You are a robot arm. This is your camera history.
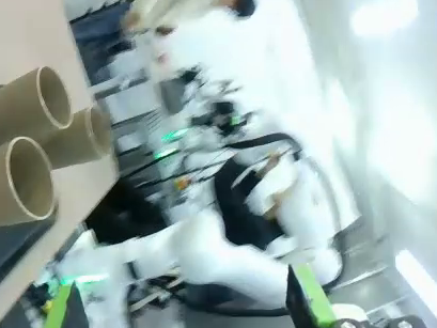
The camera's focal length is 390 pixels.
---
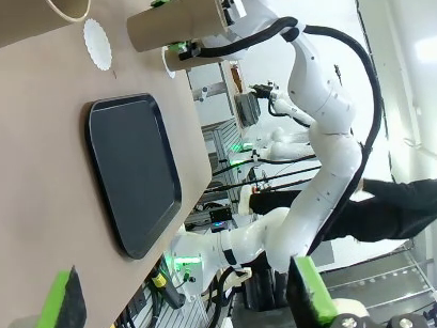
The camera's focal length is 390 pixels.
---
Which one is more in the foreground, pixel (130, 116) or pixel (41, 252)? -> Pixel (41, 252) sits closer.
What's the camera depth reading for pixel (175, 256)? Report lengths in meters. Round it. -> The camera is 1.1 m from pixel (175, 256).
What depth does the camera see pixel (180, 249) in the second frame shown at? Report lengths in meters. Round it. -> 1.1 m from the camera.
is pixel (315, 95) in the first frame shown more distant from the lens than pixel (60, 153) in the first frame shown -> Yep
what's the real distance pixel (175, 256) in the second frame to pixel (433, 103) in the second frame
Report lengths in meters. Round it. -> Roughly 3.1 m in a straight line.
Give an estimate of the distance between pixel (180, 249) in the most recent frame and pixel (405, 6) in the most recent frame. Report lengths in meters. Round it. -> 3.5 m
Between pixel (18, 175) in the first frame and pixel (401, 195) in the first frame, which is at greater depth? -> Pixel (401, 195) in the first frame is further.
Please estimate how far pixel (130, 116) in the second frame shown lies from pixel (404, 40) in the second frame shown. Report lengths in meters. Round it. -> ~3.7 m
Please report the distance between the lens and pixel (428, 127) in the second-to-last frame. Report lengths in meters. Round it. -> 2.5 m.
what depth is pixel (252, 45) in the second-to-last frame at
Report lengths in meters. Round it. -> Looks like 3.2 m.
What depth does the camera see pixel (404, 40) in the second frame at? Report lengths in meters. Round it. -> It's about 3.5 m away.
